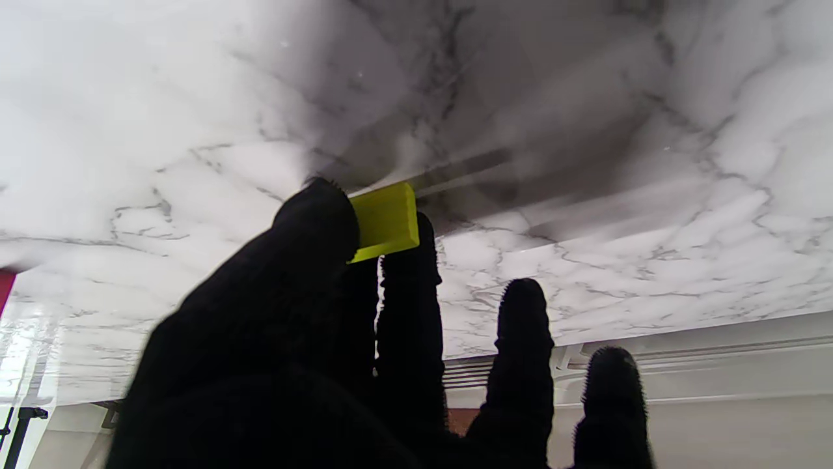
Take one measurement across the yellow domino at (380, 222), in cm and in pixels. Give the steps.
Real size ≈ 2.0 cm
Opposite edges: (372, 190), (388, 253)
Size in pixels = √((388 - 372)² + (253 - 190)²) = 65 px
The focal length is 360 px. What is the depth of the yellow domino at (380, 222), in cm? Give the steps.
Distance from the camera = focal length × real size / size in pixels = 360 × 2.0 / 65 = 11.1 cm
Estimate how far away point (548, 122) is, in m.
0.088
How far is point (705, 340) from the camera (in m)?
0.409
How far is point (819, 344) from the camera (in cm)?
37.1
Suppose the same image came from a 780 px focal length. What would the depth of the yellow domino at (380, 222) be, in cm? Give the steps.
Distance from the camera = focal length × real size / size in pixels = 780 × 2.0 / 65 = 24.0 cm
